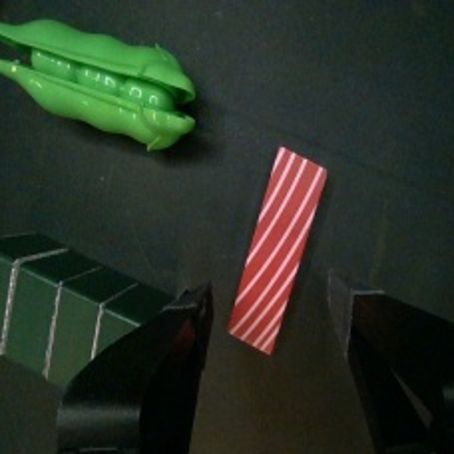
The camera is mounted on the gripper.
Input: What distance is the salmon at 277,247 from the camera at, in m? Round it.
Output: ~0.14 meters
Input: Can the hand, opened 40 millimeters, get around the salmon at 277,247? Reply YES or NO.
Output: YES
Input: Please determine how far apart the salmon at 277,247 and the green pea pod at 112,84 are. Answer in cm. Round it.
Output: ~9 centimeters
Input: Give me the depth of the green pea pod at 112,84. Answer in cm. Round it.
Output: ~13 centimeters
